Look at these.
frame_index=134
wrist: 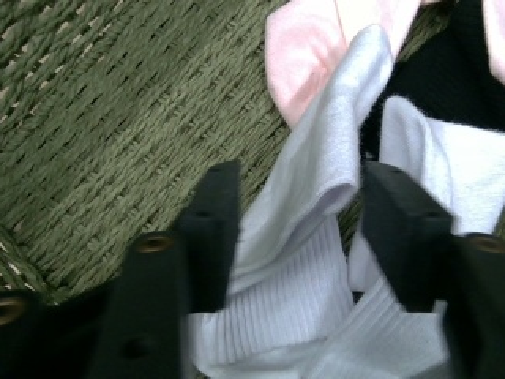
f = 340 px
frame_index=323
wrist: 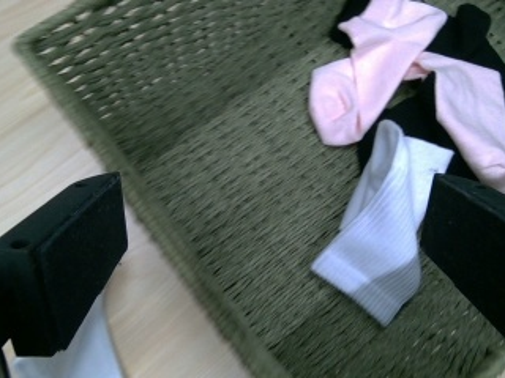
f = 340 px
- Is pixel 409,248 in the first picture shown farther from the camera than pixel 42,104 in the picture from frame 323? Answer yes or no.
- No
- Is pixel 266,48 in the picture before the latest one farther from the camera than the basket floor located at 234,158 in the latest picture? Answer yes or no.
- No
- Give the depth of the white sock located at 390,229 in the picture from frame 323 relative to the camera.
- 231 millimeters
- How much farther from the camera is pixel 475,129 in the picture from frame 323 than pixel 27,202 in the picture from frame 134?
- 72 millimeters
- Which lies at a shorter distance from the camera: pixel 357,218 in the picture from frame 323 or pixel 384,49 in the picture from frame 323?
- Pixel 357,218 in the picture from frame 323
